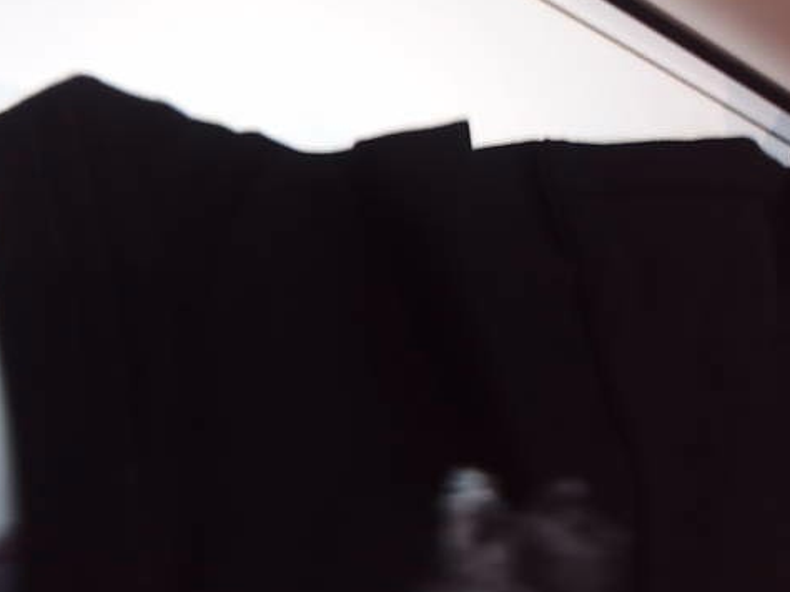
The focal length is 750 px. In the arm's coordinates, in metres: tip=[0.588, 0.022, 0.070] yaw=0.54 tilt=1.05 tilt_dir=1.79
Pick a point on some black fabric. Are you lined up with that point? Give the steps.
Black fabric: pixel (261, 336)
Spot straight below the gripper: (144, 571)
Gap right in the image ≈ 0.022 m
Gap up in the image ≈ 0.044 m
Image right, in the arm's axes = (cos(yaw), sin(yaw)) = (cos(0.54), sin(0.54)) = (0.858, 0.514)
Image up, in the arm's axes = (-sin(yaw), cos(yaw)) = (-0.514, 0.858)
Move = gap right × image right + gap up × image up = 0.022 × (0.858, 0.514) + 0.044 × (-0.514, 0.858) = (-0.004, 0.049) m
Target = tip + move = (0.588, 0.022) + (-0.004, 0.049) = (0.584, 0.071) m
Length of the move = √((-0.004)² + 0.049²) = 0.049 m
Lined up (within 0.02 m)? 0.049 ≥ 0.02, so no
